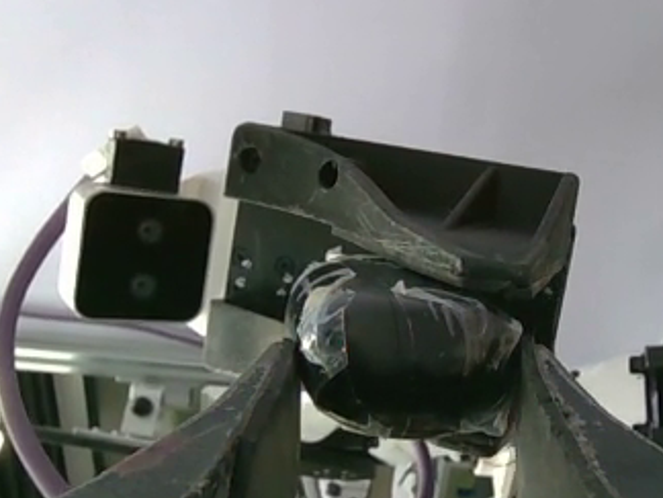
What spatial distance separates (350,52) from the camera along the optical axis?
727mm

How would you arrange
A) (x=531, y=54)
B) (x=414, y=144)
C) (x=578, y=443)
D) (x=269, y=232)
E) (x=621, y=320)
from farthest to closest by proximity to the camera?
(x=621, y=320) > (x=414, y=144) > (x=531, y=54) > (x=269, y=232) > (x=578, y=443)

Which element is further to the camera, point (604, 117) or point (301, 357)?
point (604, 117)

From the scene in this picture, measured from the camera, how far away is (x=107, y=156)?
263 millimetres

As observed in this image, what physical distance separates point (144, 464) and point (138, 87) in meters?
0.710

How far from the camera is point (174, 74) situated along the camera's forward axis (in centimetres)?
75.4

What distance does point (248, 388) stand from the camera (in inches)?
4.63

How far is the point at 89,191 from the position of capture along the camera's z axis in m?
0.263

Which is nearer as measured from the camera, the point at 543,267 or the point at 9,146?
the point at 543,267

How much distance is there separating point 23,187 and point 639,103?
1.977ft

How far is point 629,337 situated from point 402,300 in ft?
2.588

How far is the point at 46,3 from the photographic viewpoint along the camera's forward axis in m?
0.730

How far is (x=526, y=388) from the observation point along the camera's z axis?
0.131m

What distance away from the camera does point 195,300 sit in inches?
11.11

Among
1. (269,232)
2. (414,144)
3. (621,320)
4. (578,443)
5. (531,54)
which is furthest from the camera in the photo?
(621,320)

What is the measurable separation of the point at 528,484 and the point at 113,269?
0.176 metres

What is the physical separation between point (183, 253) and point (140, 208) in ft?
0.069

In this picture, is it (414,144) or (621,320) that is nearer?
(414,144)

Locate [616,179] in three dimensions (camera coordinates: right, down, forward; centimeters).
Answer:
(28.1, -6.9, 76.4)

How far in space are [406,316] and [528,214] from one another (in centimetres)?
8.8

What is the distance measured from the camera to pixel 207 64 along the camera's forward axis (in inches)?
29.38

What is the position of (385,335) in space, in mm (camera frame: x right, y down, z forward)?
(10, 15, 139)

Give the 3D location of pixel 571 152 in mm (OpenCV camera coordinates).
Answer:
(233, -93, 755)
